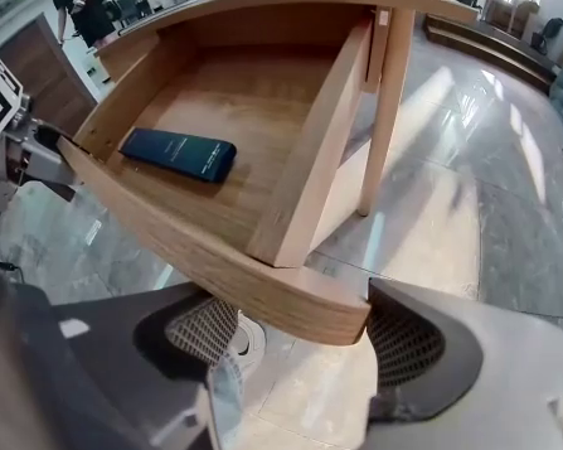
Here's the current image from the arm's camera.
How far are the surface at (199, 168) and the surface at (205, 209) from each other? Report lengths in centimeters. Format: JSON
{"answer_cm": 4.1}
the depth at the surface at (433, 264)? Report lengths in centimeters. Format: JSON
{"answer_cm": 38.1}
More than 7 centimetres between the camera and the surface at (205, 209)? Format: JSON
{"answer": true}
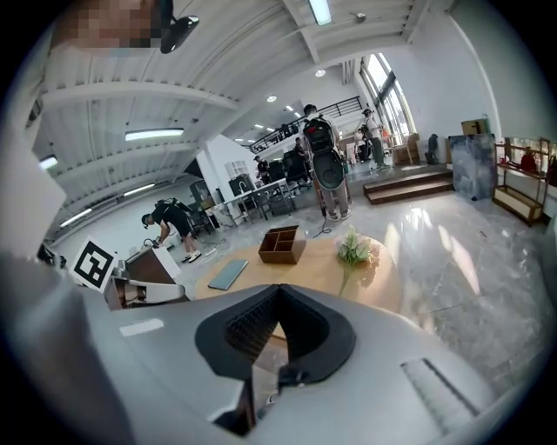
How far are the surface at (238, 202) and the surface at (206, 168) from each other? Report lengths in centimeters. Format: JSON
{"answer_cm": 165.9}
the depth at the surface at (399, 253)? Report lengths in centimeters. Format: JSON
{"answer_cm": 79.7}
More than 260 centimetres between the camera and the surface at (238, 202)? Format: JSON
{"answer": true}
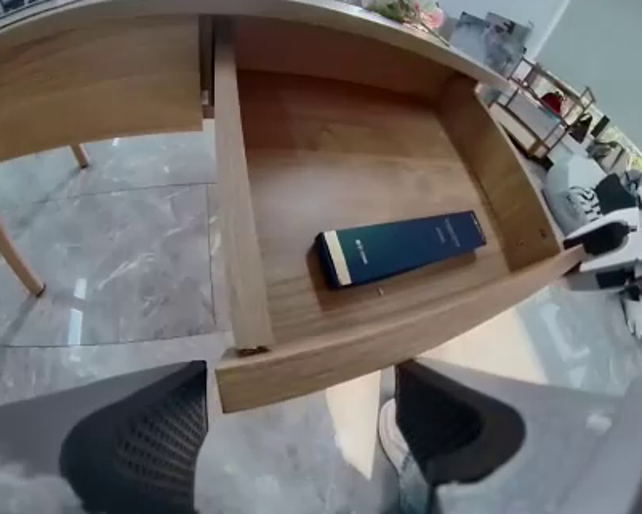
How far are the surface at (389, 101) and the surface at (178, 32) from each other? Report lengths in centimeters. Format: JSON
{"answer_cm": 26.4}
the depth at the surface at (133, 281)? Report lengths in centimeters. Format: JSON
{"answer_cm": 39.7}
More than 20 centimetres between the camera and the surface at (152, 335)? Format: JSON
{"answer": true}
